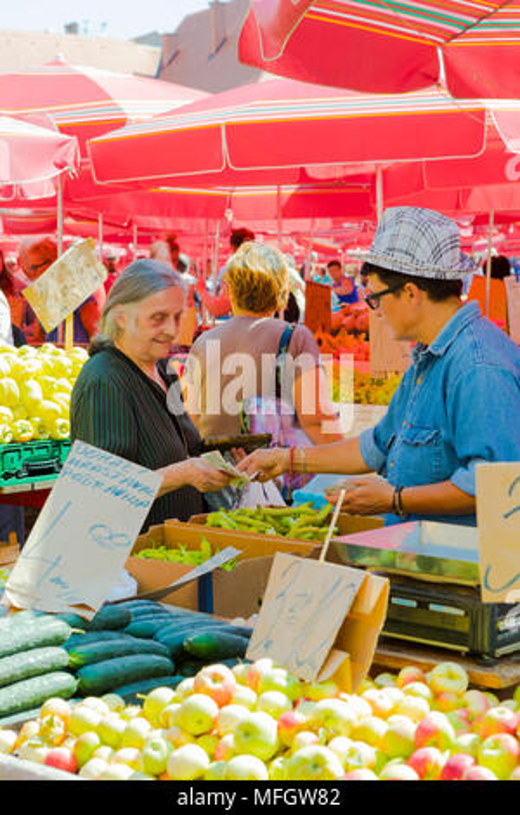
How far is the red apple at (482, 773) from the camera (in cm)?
168.7
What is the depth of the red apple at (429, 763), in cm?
176.0
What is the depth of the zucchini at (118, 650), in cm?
252.3
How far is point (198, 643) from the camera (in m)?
2.592
